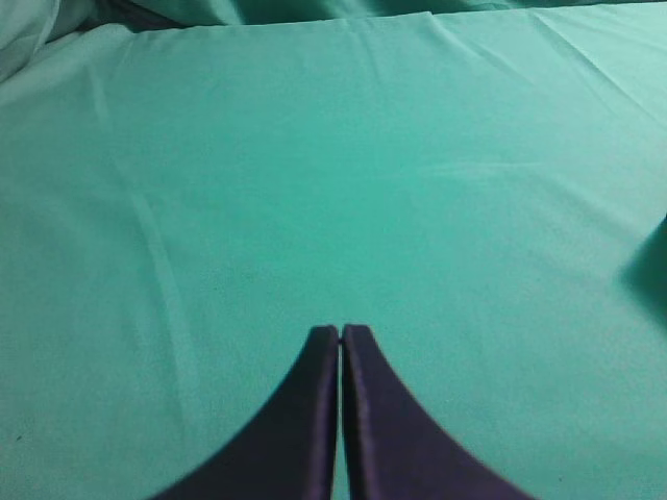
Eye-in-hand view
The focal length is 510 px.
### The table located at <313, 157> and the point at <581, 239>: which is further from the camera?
The table located at <313, 157>

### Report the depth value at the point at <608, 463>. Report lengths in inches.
Approx. 8.9 inches

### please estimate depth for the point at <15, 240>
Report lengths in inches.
Approx. 13.5 inches

